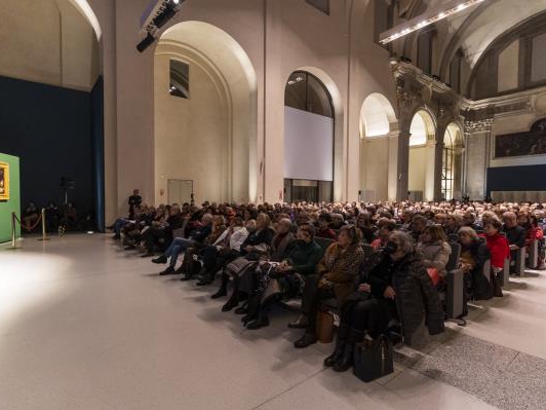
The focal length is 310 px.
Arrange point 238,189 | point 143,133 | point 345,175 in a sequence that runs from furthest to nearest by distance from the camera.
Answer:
point 345,175
point 238,189
point 143,133

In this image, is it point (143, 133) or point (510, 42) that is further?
point (510, 42)

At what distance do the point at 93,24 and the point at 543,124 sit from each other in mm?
29588

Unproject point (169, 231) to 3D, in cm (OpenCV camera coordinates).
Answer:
(-242, 63, 726)

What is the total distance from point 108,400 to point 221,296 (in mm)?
2320

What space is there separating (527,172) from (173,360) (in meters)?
30.1

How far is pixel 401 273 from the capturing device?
279cm

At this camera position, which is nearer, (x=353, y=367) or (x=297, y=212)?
(x=353, y=367)

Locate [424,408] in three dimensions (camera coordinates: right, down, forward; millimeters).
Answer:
(1059, 1422, 2187)

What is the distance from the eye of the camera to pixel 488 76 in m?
26.5

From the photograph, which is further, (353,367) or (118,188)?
(118,188)

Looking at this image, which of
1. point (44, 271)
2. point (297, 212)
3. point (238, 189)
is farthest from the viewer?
point (238, 189)

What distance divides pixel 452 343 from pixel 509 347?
0.52 meters

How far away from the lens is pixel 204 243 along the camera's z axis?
5.78 m

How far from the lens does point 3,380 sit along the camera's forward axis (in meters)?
2.44

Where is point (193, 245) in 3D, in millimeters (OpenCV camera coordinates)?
(-1449, 727, 5630)

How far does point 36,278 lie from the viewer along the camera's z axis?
5263 mm

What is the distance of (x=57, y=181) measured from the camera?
484 inches

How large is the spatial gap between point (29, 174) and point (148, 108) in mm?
5473

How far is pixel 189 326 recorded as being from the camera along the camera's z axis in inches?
138

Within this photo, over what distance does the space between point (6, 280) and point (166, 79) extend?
11354 mm

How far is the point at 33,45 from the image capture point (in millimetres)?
11914

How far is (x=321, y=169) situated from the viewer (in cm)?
1746
